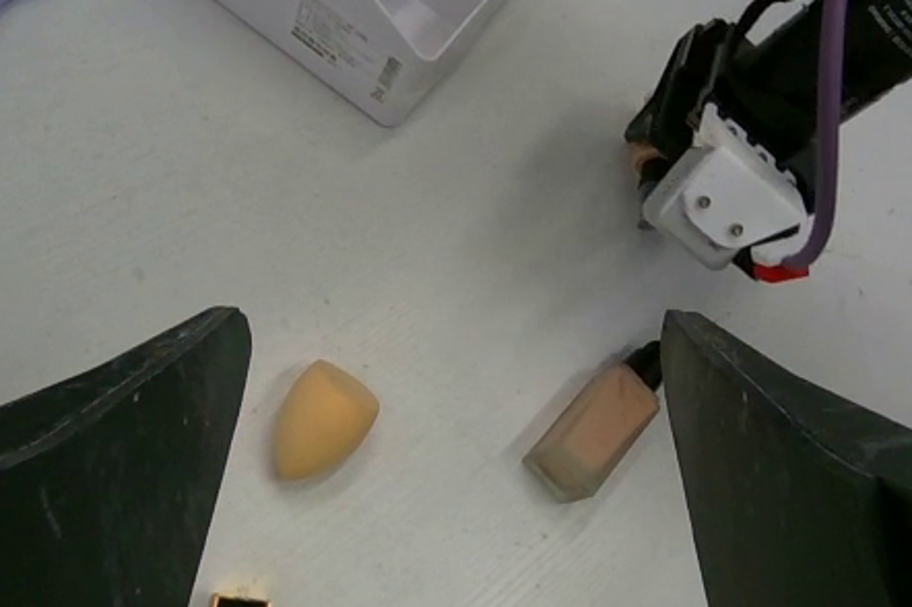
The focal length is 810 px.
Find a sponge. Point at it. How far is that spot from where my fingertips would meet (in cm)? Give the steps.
Where the fingertips would meet: pixel (450, 328), depth ≈ 14.9 cm
Sponge: pixel (322, 422), depth ≈ 35.2 cm
Forward = object depth - fingertip depth = 35.2 - 14.9 = 20.3 cm
Right of the fingertips ≈ -6.3 cm
Down from the fingertips ≈ 6.4 cm
Straight-line distance = √(forward² + right² + down²) = √(20.3² + (-6.3)² + 6.4²) = 22.2 cm
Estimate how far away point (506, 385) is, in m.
0.426
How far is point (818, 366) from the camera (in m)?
0.511
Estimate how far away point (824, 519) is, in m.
0.079
